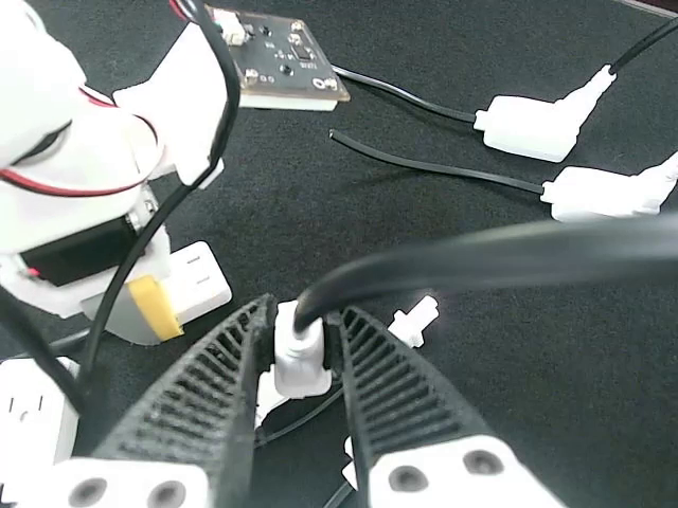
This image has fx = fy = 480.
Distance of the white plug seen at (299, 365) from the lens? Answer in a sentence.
In this image, the depth of the white plug seen at (299, 365) is roughly 12.0 centimetres.
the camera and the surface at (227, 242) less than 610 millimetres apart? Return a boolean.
true
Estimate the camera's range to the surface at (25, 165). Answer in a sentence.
From the lens, the surface at (25, 165) is about 12.3 centimetres away.
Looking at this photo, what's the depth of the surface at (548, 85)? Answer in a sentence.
The surface at (548, 85) appears at a camera distance of 31.5 centimetres.
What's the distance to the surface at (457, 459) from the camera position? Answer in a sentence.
The range from the camera to the surface at (457, 459) is 7.7 centimetres.
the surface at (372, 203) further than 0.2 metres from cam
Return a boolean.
true
